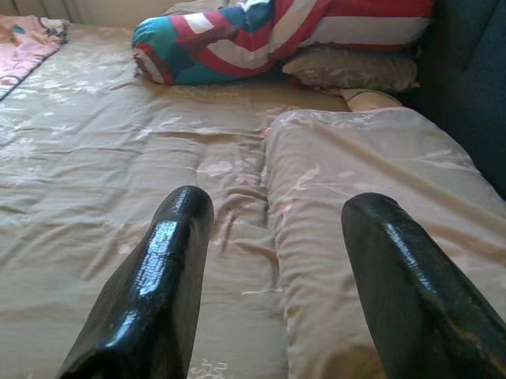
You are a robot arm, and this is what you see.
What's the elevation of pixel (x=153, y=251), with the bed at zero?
about 38.5cm
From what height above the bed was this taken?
about 44.0cm
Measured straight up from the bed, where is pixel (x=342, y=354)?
about 11.7cm
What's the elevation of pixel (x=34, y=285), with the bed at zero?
about 0.0cm
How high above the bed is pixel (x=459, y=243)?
about 13.5cm
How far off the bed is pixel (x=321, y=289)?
about 11.9cm
